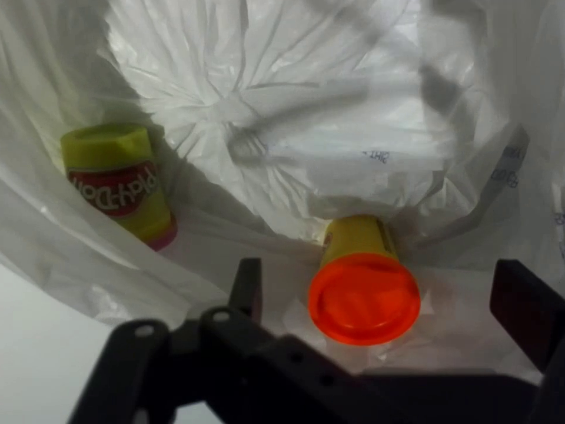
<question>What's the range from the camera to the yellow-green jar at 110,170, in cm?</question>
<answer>19.2cm.</answer>
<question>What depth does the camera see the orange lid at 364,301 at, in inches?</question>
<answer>7.8in.</answer>
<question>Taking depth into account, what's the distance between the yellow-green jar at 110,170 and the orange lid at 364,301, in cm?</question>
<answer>12.7cm.</answer>
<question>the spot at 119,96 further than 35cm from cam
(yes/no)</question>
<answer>No.</answer>
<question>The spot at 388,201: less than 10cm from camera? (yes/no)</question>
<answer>No.</answer>
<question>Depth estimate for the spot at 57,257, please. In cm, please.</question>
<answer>16.5cm.</answer>
